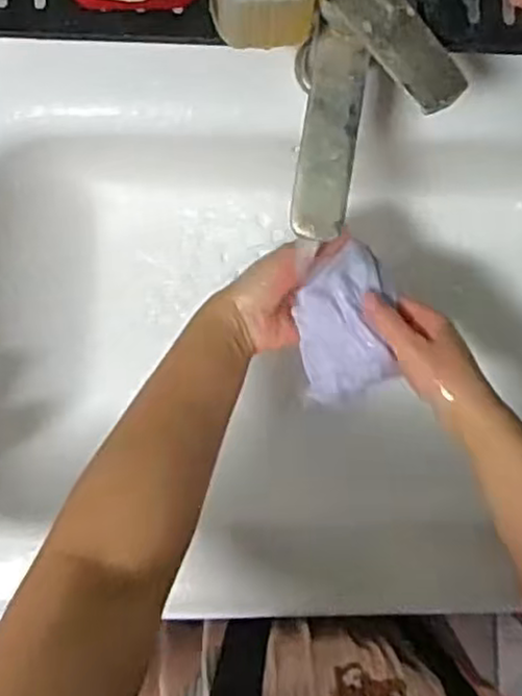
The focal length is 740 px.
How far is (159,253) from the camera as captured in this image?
2.380ft

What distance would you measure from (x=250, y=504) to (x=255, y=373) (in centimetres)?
10.4

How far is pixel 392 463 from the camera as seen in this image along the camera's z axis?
0.63 metres

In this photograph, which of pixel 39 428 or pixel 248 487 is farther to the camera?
pixel 39 428

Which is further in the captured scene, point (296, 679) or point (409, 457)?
point (409, 457)

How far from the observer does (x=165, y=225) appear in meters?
0.72

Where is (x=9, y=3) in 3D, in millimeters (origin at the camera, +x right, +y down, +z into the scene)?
(-161, -221, 446)

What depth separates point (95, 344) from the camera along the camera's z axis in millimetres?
718

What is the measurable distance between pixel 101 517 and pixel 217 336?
0.16 m

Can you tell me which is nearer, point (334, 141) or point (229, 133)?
point (334, 141)

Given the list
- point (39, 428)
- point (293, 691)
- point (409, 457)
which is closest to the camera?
point (293, 691)

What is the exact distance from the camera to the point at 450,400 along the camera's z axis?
50.7 centimetres

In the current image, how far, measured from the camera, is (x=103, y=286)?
2.334 ft

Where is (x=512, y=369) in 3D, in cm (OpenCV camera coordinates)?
(24.9, 1.7, 73.2)

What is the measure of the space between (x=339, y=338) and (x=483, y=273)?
0.778 feet

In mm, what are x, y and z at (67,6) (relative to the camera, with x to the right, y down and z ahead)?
(-126, -222, 451)

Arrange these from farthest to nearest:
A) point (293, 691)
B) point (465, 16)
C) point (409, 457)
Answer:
1. point (409, 457)
2. point (293, 691)
3. point (465, 16)

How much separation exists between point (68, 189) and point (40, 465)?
0.25 m

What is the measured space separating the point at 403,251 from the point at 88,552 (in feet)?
1.51

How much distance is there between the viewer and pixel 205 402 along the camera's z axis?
494 mm

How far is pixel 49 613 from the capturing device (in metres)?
0.37

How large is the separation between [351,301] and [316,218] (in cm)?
10.2

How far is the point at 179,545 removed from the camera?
442 mm
